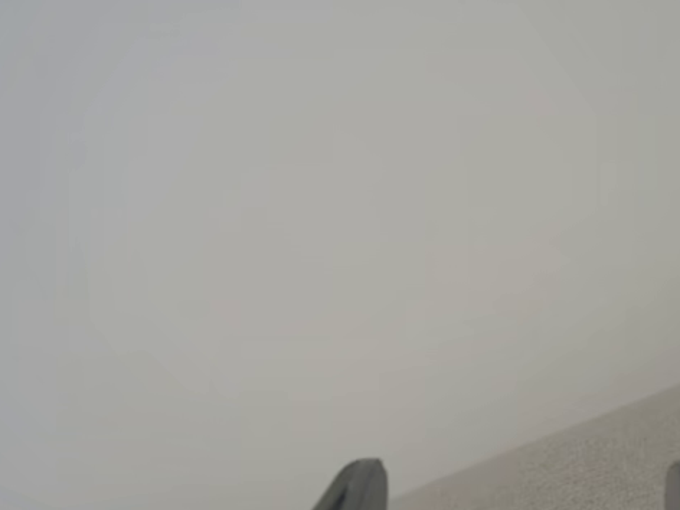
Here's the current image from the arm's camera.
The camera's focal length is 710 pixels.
Q1. Report the depth value at point (565, 506). (Unit: centimeters) Number only.
A1. 31.8

Q2. how far away is point (260, 198) from the camera in this shot
(Unit: centimeters) Number only.
A2. 56.2

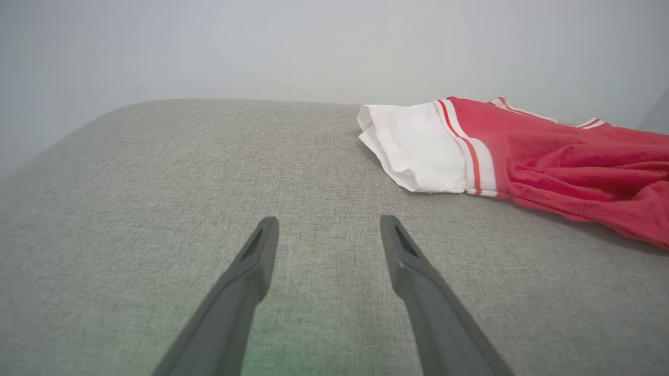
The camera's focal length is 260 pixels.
Q3. Report the depth value at point (612, 96). (Unit: centimeters) Number only.
A3. 48.3

Q4. how far away is point (608, 328) from the camera in this shot
(Unit: centimeters) Number only.
A4. 12.4

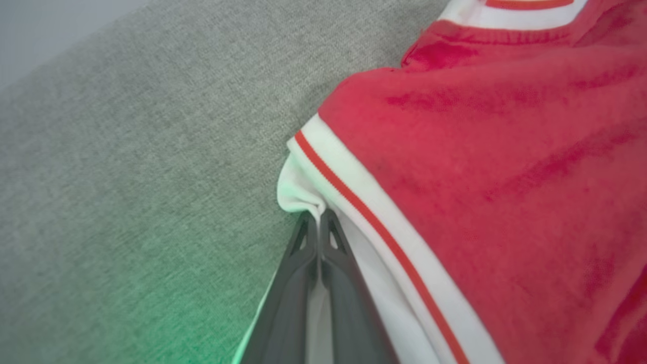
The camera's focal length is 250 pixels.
Q5. Report the depth value at point (429, 15). (Unit: centimeters) Number only.
A5. 13.0

Q6. how far away is point (272, 186) from the camera in this shot
(Unit: centimeters) Number only.
A6. 11.1

